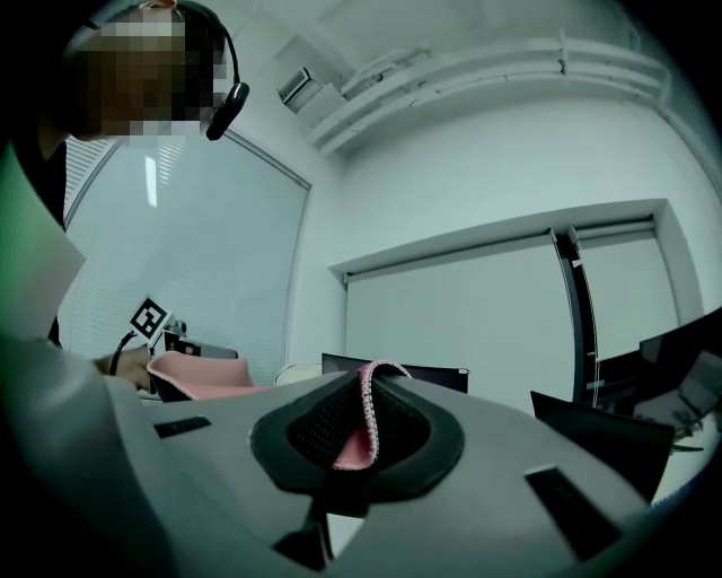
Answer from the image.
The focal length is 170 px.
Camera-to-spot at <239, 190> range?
I'd say 74.1 centimeters.
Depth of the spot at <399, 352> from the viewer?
91.0 centimeters, roughly.
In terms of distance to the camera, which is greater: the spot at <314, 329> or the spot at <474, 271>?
It's the spot at <314, 329>.
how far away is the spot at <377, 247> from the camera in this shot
99.4 centimeters or so.
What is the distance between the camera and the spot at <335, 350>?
Looks like 114.2 centimeters.
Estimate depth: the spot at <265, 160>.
Approximately 87.6 centimeters.
